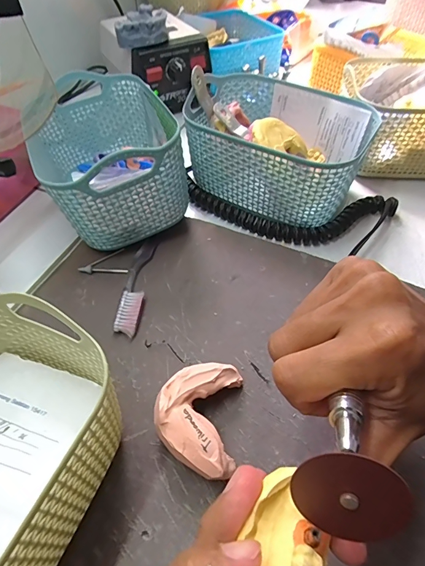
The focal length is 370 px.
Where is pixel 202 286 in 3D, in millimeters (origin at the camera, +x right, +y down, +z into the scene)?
(-9, 3, 312)

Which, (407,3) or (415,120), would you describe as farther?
(407,3)

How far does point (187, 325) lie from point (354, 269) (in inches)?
5.90

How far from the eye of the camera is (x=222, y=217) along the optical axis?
0.362 meters

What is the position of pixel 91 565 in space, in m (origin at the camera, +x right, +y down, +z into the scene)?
(-0.064, 0.151, 0.196)

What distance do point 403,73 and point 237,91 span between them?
7.58 inches

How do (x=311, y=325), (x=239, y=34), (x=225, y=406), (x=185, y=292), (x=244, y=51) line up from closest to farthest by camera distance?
(x=311, y=325) < (x=225, y=406) < (x=185, y=292) < (x=244, y=51) < (x=239, y=34)

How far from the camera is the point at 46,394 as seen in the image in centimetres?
21.9

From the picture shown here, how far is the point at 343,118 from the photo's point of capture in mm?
351

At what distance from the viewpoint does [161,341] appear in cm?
27.6

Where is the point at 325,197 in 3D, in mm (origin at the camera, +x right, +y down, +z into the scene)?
(97, -73, 313)

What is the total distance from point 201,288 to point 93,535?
0.598 ft

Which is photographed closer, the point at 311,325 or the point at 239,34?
the point at 311,325

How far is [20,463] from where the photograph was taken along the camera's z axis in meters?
0.186

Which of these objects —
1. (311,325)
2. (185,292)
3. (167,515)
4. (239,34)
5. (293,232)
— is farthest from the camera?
(239,34)

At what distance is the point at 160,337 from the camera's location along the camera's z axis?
27.9 cm

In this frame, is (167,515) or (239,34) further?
(239,34)

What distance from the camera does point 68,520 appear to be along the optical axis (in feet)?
0.579

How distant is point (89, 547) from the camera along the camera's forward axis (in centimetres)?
19.9

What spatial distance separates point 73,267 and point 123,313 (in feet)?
0.247

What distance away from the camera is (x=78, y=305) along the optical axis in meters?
0.301

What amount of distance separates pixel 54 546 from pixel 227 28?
67.6 centimetres

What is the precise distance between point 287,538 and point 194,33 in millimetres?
513
